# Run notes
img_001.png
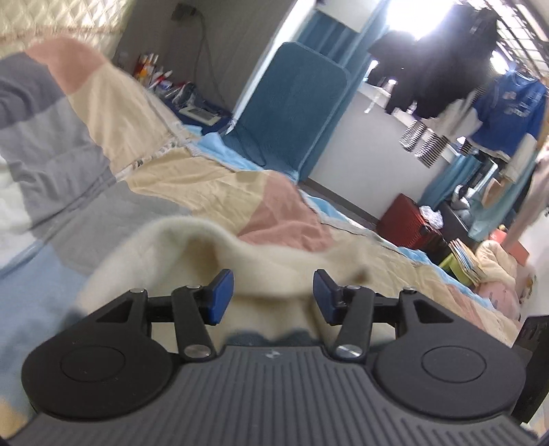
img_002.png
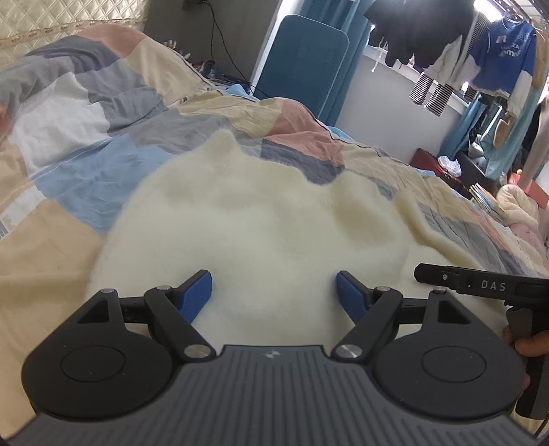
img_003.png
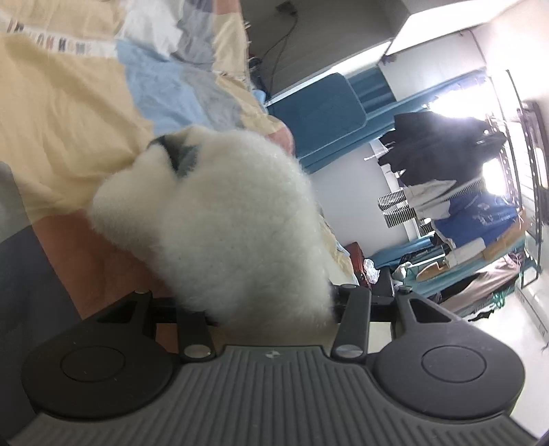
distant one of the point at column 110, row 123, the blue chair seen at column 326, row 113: The blue chair seen at column 326, row 113
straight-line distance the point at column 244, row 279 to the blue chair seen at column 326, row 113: 147.1 cm
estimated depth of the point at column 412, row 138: 137.4 cm
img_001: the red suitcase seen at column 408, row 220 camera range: 192.2 cm
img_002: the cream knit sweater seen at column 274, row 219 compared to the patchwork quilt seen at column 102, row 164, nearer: The cream knit sweater
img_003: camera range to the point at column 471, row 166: 113.2 cm
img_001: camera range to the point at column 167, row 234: 20.5 cm
